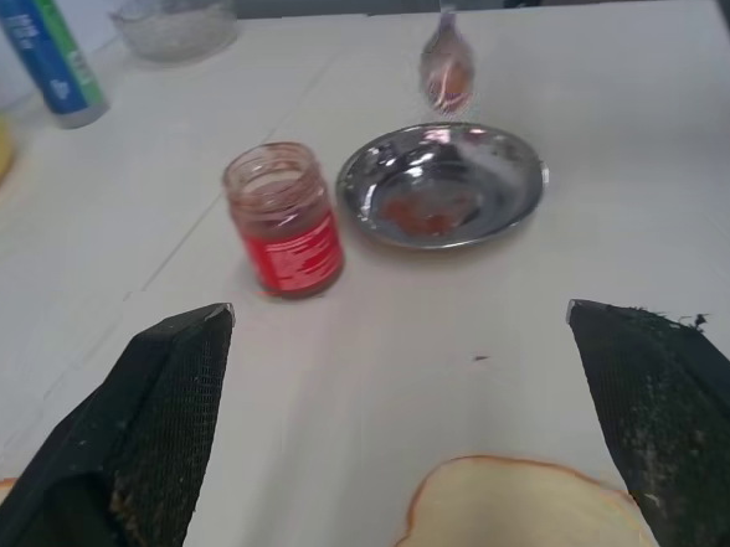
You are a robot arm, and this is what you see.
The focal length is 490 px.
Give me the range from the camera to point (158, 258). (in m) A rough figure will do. about 0.35 meters
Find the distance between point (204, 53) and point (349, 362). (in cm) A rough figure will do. about 55 centimeters
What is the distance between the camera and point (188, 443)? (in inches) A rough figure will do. about 3 inches
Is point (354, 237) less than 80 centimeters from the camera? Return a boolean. true
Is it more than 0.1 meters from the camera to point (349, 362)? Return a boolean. true
